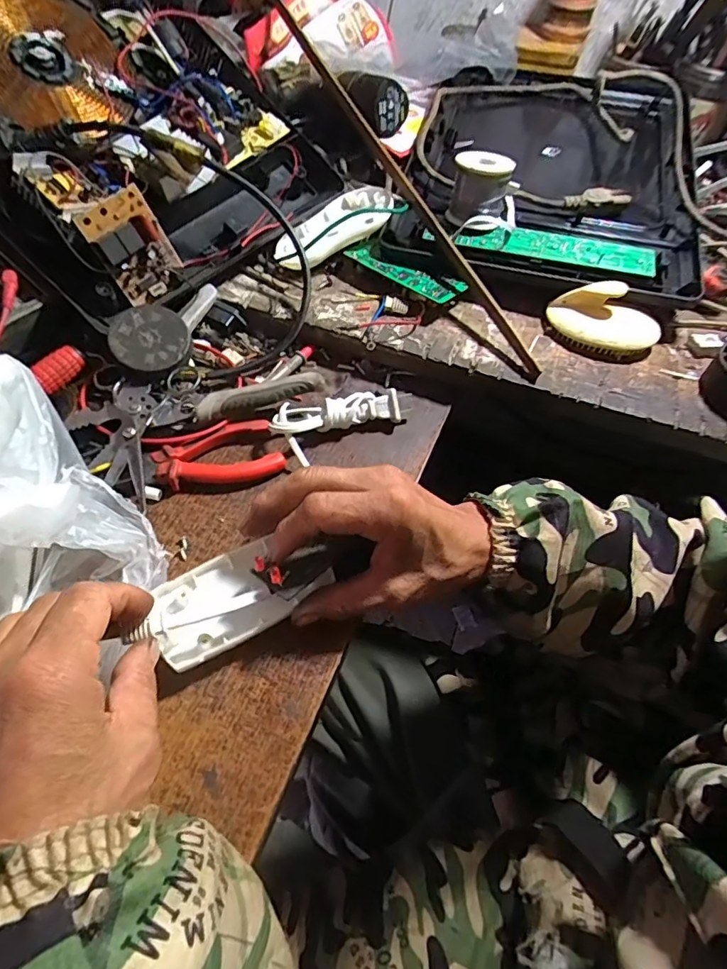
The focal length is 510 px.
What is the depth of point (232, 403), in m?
0.379
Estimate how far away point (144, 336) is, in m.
0.386
